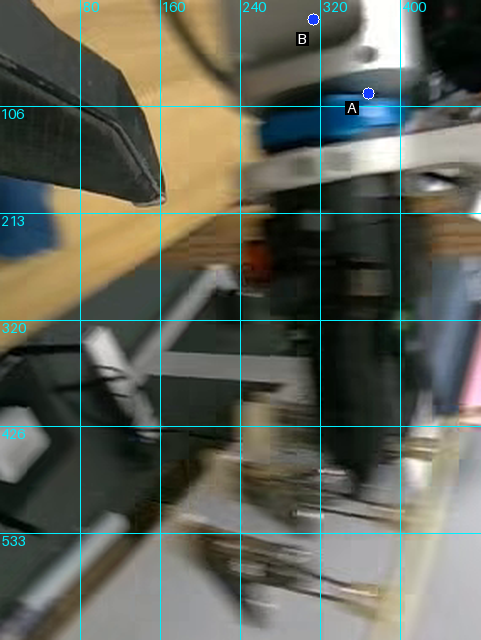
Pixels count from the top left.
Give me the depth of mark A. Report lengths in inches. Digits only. 8.1
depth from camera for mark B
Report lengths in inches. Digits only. 7.7
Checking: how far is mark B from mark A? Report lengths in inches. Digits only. 1.1
